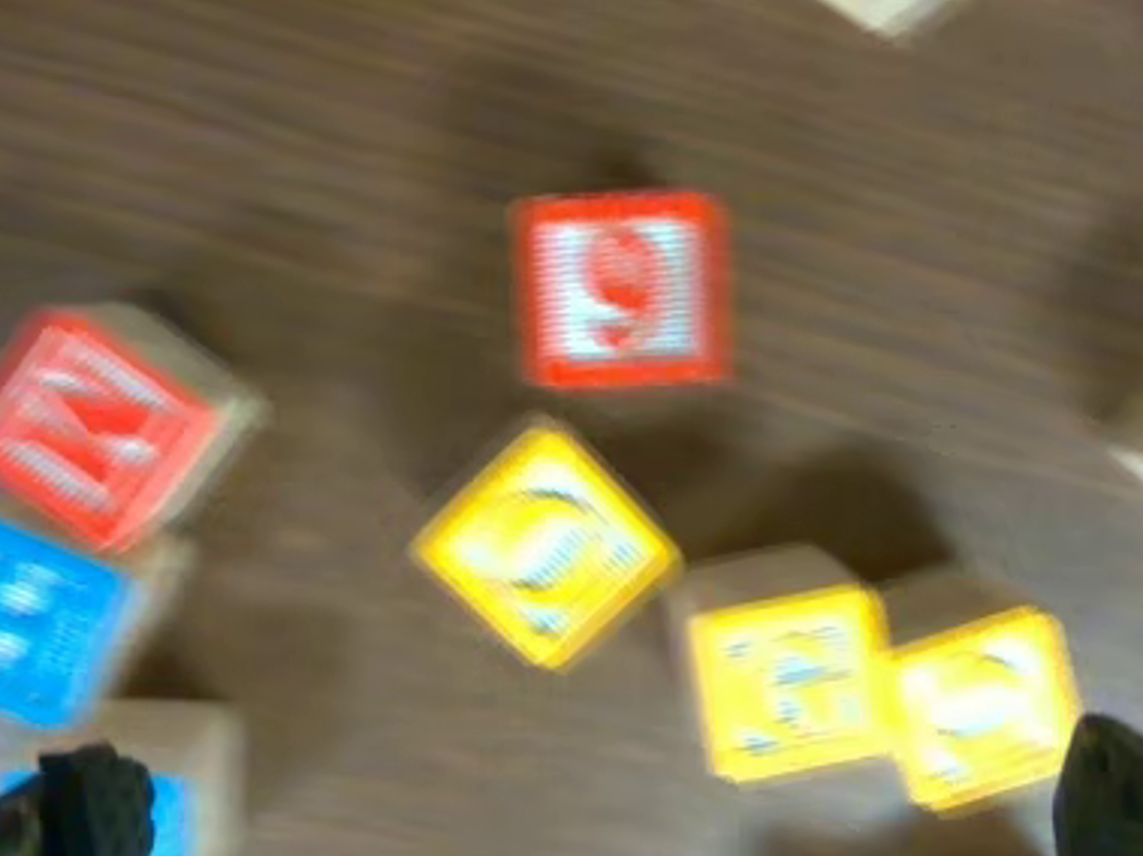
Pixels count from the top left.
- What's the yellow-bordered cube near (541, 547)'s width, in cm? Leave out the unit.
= 3.4
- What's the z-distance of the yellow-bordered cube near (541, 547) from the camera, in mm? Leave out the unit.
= 164
